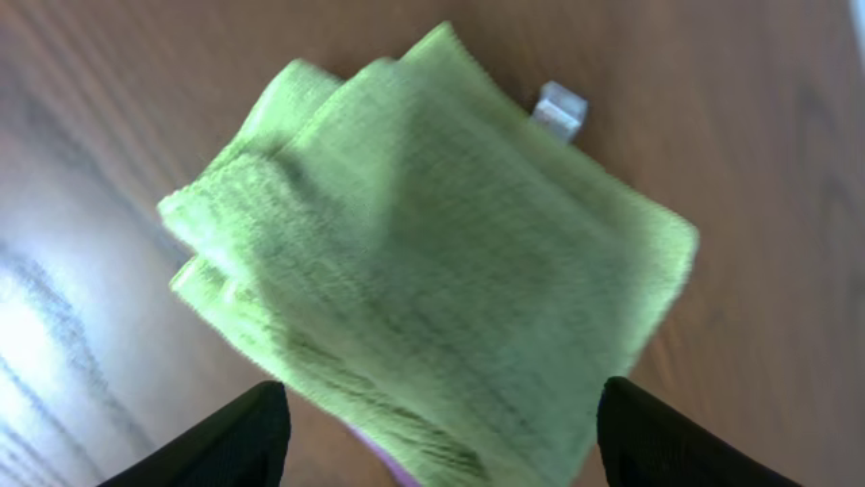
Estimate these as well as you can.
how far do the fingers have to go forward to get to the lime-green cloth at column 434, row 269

7.3 cm.

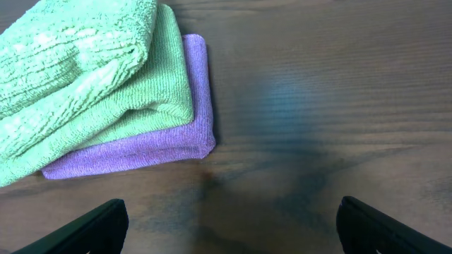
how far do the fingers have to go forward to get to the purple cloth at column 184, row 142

7.6 cm.

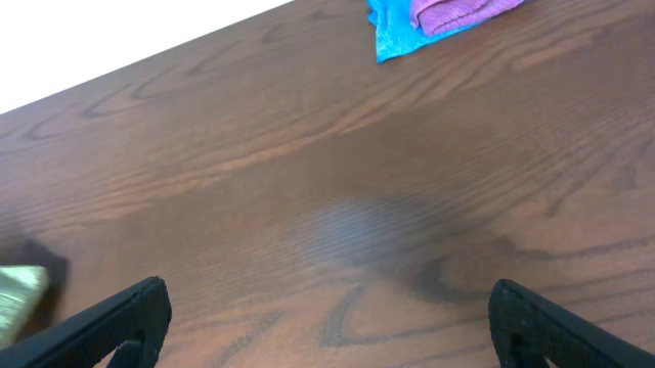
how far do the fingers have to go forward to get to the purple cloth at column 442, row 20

41.0 cm.

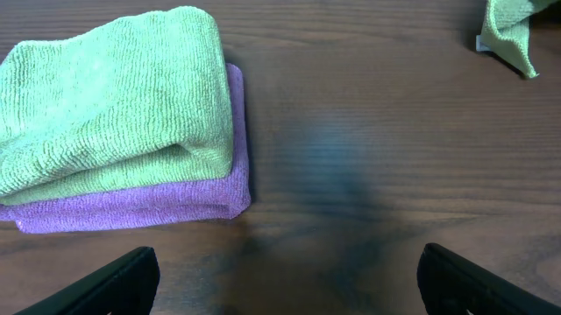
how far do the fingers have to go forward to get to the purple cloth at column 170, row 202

7.0 cm.

